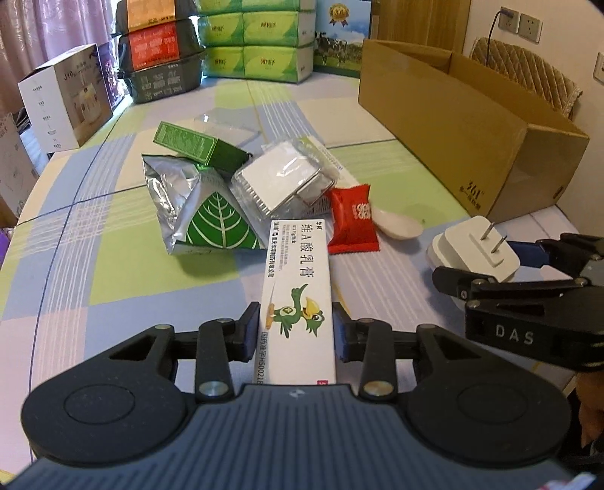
1. nearer the camera? pixel (153, 286) or pixel (362, 129)
(A) pixel (362, 129)
(B) pixel (153, 286)
B
2. Tell me the distance from the camera to pixel (226, 181).
(A) 128.3 cm
(B) 49.1 cm
(C) 30.4 cm
(D) 79.4 cm
C
3. Need depth of pixel (408, 195) from the camera.
(A) 29.8 cm
(B) 16.0 cm
(C) 8.6 cm
A
